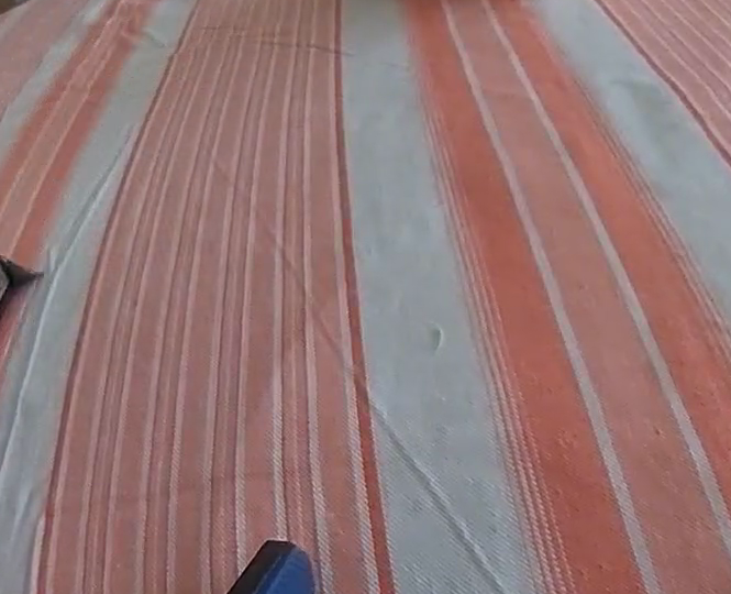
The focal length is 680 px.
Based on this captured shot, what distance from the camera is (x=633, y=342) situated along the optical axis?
138 millimetres

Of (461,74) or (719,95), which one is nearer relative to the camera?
(719,95)

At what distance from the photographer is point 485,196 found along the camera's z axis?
18.2cm

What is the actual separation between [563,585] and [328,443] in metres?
0.057

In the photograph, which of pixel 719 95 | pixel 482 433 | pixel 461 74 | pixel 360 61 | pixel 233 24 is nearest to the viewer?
pixel 482 433

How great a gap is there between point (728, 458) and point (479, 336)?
6.0 centimetres

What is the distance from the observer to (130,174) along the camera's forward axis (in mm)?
238

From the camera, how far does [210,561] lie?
0.128 m

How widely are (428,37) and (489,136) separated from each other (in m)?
0.079

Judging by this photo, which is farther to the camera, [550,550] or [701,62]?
[701,62]

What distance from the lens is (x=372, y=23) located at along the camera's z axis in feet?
0.910

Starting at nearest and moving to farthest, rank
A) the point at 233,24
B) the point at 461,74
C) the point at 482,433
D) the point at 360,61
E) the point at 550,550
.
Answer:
the point at 550,550 < the point at 482,433 < the point at 461,74 < the point at 360,61 < the point at 233,24

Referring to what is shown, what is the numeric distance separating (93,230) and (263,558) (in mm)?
149

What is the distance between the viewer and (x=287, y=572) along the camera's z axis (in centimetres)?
10.9

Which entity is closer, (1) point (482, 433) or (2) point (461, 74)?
(1) point (482, 433)

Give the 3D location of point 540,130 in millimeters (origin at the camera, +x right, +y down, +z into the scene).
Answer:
(51, -51, 198)

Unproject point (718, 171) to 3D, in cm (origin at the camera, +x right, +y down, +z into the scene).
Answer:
(9.7, -3.8, 17.0)

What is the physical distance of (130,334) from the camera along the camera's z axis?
17.9 centimetres

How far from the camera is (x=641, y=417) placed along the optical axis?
0.125 metres

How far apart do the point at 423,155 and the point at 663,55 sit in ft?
0.330

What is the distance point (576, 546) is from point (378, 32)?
0.224 meters

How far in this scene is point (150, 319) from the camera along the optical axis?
181mm

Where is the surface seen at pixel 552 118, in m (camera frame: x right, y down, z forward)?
(0.056, -0.057, 0.202)
